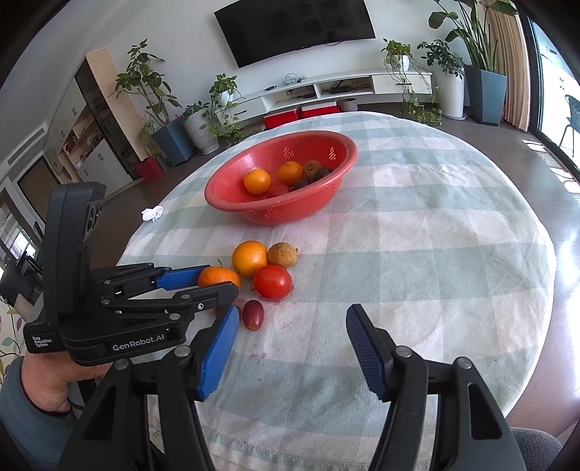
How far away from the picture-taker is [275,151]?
33.1 cm

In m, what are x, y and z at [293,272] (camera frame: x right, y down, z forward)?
(0.003, 0.021, 0.215)

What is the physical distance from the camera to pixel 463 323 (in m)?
0.129

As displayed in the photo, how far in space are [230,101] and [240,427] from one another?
7.527ft

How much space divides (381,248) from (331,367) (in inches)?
4.66

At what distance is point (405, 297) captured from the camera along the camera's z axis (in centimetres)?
16.3

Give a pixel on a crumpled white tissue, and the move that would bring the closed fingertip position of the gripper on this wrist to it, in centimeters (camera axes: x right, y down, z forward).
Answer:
(152, 213), offset (-28.3, -11.4, 25.6)

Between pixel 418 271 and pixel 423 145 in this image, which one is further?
pixel 423 145

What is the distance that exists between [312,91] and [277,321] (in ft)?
7.493

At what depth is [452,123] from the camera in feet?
4.169

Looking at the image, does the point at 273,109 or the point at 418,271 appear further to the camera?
the point at 273,109

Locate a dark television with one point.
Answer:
[300,26]

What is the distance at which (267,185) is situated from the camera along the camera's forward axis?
1.006ft

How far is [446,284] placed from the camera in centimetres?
15.4

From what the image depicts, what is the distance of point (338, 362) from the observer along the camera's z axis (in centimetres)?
14.7

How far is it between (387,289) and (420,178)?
0.176 metres

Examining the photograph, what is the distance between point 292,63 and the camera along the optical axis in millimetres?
1581

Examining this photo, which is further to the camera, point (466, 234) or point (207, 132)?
point (207, 132)

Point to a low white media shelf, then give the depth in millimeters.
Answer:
(347,86), 1602 millimeters

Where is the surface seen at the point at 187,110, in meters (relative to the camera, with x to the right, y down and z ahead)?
(-1.074, -1.475, 1.791)
